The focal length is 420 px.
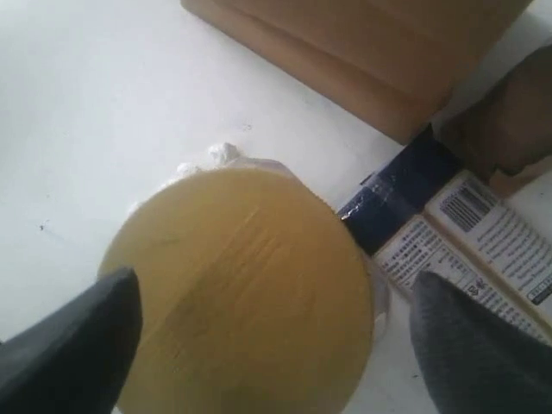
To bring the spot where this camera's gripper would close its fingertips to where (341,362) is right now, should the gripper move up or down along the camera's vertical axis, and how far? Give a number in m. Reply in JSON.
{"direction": "down", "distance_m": 0.020}

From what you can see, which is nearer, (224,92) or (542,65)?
(542,65)

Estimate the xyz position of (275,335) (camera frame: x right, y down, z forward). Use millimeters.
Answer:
(0, 46, 134)

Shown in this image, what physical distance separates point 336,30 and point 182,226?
13.9 centimetres

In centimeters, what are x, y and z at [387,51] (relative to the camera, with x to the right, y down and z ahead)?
(5.6, -6.8, 21.1)

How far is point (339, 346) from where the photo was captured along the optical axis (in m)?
0.132

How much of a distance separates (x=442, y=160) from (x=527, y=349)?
0.742ft

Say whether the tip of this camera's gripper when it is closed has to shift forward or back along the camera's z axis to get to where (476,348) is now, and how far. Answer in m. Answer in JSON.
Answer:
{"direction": "back", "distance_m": 0.033}

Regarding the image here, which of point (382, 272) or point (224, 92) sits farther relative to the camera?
point (224, 92)

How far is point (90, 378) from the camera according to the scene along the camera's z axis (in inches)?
3.58

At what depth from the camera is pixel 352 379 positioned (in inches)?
5.14

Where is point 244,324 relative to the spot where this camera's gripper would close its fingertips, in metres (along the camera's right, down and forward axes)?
(-0.011, 0.010, 0.015)

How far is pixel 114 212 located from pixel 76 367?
0.808 feet

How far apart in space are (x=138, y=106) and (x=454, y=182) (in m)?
0.239

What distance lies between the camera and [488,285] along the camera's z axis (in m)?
0.271

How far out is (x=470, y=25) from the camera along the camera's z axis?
0.161 metres

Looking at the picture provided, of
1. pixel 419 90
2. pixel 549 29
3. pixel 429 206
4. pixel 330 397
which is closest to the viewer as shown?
pixel 330 397

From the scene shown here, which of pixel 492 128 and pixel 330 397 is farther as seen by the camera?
pixel 492 128

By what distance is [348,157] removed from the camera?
1.033ft

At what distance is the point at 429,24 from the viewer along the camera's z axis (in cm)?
17.3

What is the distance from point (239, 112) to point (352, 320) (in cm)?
22.2

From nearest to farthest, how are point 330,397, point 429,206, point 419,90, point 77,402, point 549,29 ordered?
point 77,402, point 330,397, point 419,90, point 429,206, point 549,29

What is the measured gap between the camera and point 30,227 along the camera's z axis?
321 mm

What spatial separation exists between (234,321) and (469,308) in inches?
2.79

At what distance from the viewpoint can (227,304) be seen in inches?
5.38

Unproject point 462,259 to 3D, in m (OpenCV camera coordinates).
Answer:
(0.121, 0.045, 0.275)

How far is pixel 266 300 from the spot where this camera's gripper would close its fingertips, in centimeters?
1.6
